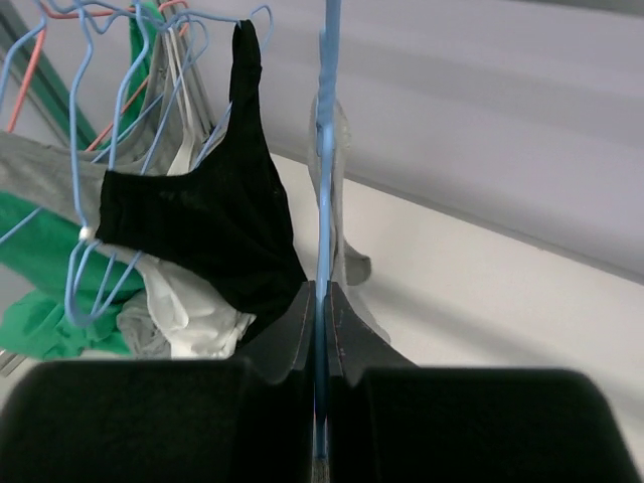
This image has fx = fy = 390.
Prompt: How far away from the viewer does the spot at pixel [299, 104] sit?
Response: 75 cm

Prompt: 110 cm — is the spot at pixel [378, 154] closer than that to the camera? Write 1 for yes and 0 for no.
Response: 1

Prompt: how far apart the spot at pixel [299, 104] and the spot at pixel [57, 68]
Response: 39 cm

